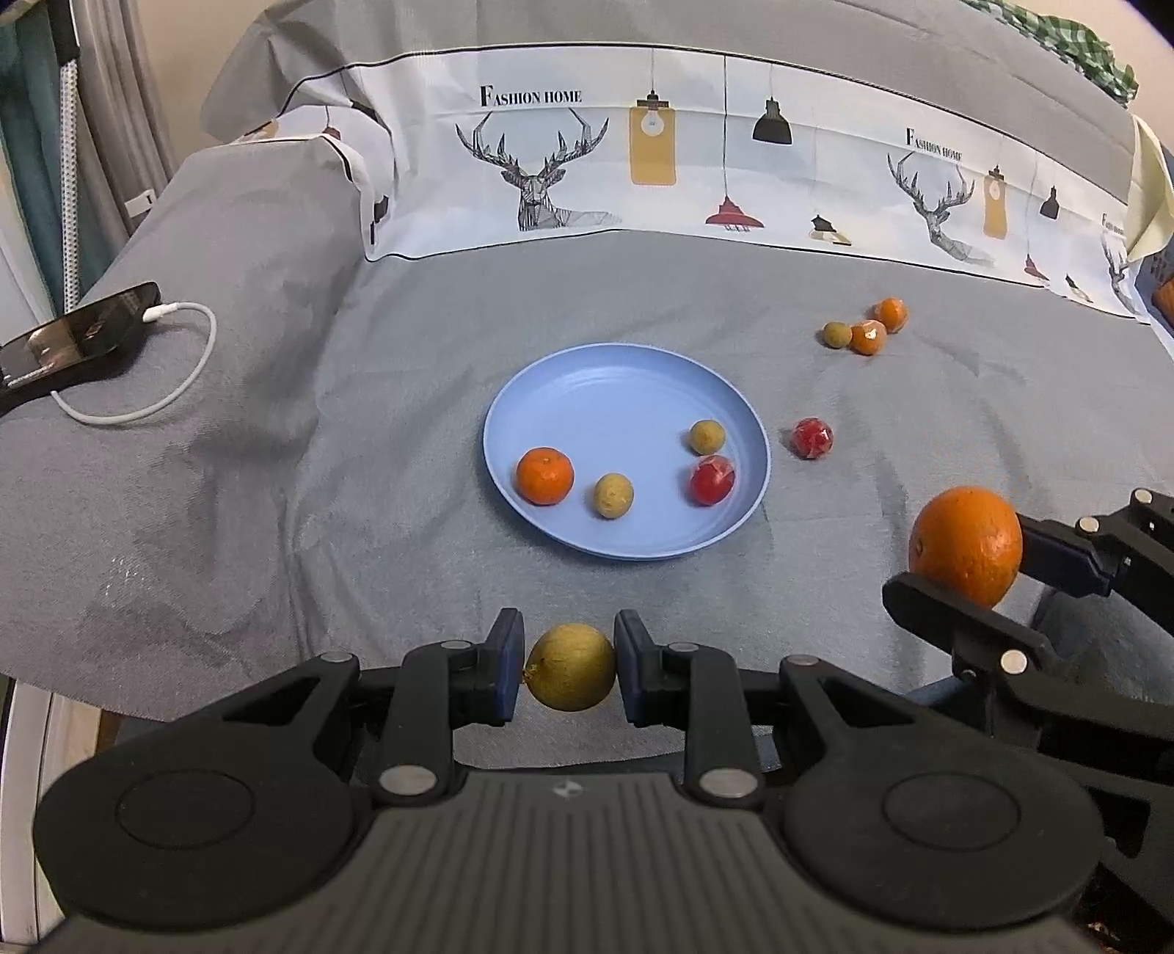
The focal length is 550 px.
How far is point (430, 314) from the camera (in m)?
0.502
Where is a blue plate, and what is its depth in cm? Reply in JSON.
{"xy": [588, 382], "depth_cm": 43.1}
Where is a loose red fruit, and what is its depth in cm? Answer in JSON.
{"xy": [813, 439], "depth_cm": 38.5}
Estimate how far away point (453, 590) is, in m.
0.327
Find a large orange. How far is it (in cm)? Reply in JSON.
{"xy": [965, 545], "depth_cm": 11.7}
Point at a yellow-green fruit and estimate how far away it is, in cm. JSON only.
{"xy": [835, 335], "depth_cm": 47.9}
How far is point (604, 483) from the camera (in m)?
0.352
